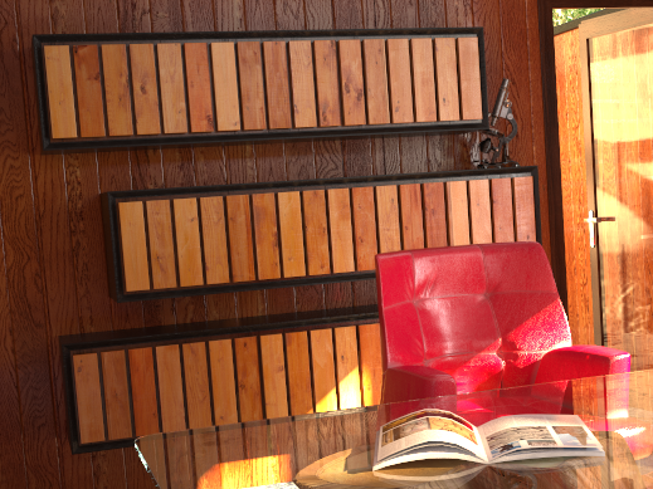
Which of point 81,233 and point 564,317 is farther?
point 81,233

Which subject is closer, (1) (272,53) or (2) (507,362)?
(2) (507,362)

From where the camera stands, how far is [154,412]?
13.0ft

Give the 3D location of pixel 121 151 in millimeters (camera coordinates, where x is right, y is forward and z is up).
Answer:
(-762, 4238, 345)

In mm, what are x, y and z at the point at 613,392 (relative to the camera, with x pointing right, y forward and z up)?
(670, 2561, -347)

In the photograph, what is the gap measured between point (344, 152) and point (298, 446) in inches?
92.5

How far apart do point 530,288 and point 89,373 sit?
156 cm

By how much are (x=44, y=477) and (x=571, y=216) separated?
10.6 feet

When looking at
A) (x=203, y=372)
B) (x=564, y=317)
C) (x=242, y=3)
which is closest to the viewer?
(x=564, y=317)

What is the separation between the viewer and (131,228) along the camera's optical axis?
3.94 metres

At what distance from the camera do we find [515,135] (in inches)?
174

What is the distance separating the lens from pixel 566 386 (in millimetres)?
2685

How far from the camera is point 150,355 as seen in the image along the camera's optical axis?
3.96 m

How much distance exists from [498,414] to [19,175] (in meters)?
2.37

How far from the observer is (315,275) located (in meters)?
4.15

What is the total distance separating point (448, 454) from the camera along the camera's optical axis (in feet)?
6.55

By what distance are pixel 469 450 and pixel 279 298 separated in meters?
2.45

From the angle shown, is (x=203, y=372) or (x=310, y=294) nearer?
(x=203, y=372)

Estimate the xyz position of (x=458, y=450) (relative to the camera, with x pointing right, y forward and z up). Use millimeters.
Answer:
(242, 2023, -379)

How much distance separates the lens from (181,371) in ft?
13.2

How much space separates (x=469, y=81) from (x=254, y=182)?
0.92 meters

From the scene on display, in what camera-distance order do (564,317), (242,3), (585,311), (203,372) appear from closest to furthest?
1. (564,317)
2. (203,372)
3. (242,3)
4. (585,311)

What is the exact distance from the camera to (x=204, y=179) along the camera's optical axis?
4.32 m
